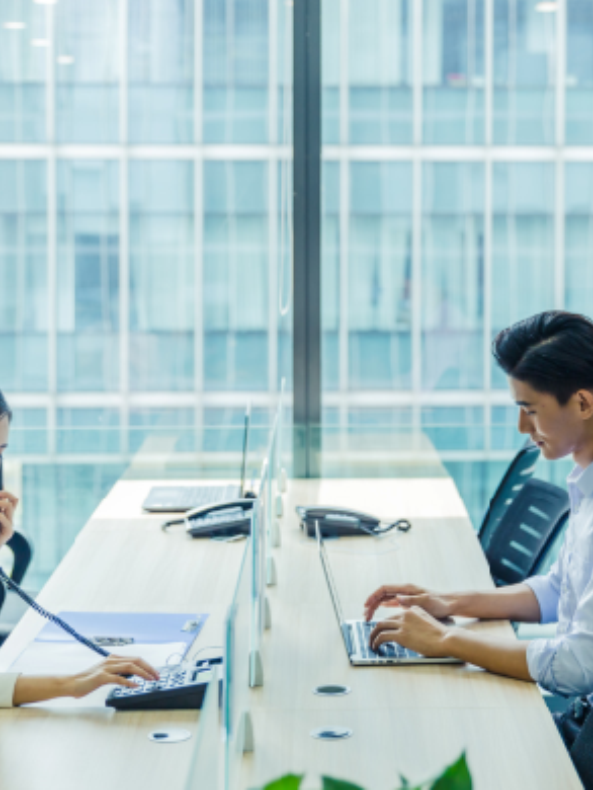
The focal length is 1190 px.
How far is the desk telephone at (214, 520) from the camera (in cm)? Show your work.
Edge pixels: (163, 524), (251, 516)
Real size parallel to the image plane ≈ 24.5 cm
Apparent size = √((251 - 163)² + (524 - 516)²) = 88 px
Distance = focal length × real size / apparent size = 1190 × 24.5 / 88 = 331.3 cm
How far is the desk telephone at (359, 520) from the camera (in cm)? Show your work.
Edge pixels: (300, 520), (411, 525)
Real size parallel to the image plane ≈ 30.4 cm
Apparent size = √((411 - 300)² + (525 - 520)²) = 111 px
Distance = focal length × real size / apparent size = 1190 × 30.4 / 111 = 325.9 cm
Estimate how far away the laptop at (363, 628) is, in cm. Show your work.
Edge pixels: (315, 526), (459, 664)
Real size parallel to the image plane ≈ 36.6 cm
Apparent size = √((459 - 315)² + (664 - 526)²) = 199 px
Distance = focal length × real size / apparent size = 1190 × 36.6 / 199 = 218.9 cm
